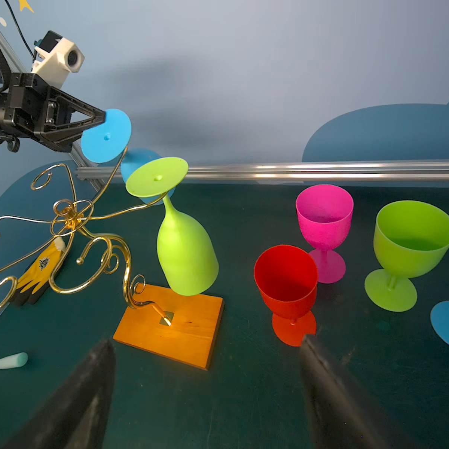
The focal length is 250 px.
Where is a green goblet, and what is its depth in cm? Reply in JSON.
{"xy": [415, 229], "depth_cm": 37.0}
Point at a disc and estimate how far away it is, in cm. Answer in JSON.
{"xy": [106, 139], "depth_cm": 33.9}
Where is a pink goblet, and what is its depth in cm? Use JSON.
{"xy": [325, 203], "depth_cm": 44.3}
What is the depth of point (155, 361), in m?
0.48
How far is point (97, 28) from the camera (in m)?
0.59
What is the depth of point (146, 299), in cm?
56.8
